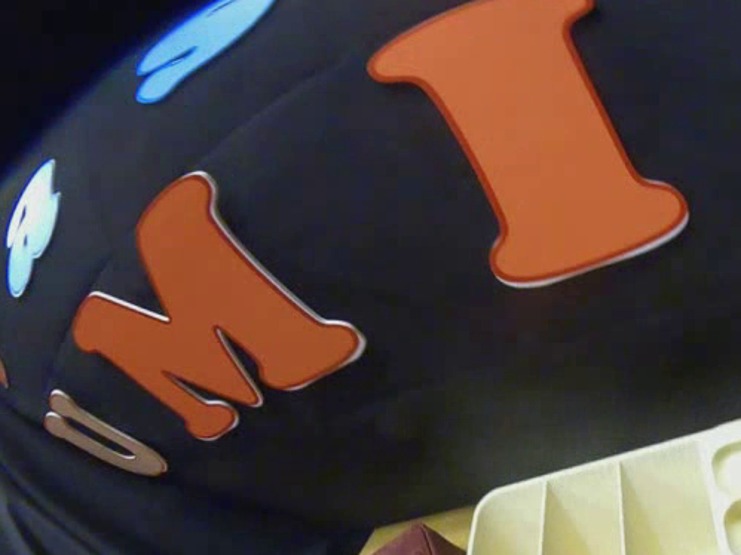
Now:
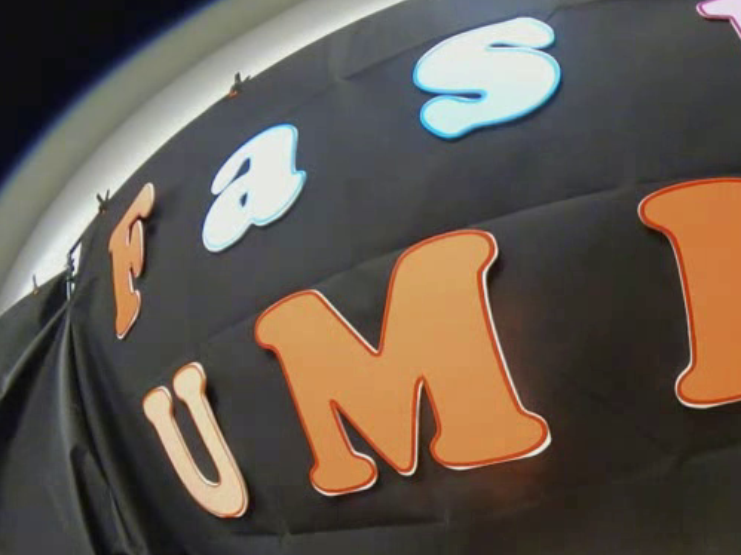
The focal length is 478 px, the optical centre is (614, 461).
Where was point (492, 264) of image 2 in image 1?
[217, 200]
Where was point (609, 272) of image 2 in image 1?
[345, 150]
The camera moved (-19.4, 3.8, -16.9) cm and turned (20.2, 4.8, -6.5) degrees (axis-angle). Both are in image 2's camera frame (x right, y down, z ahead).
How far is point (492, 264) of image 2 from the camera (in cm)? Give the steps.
Match in image 1: (217, 200)
Lens distortion: too large to triangulate
Depth by eye ≈ 45.7 cm
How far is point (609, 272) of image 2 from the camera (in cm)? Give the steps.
Match in image 1: (345, 150)
Lens distortion: too large to triangulate
Depth by eye ≈ 47.6 cm
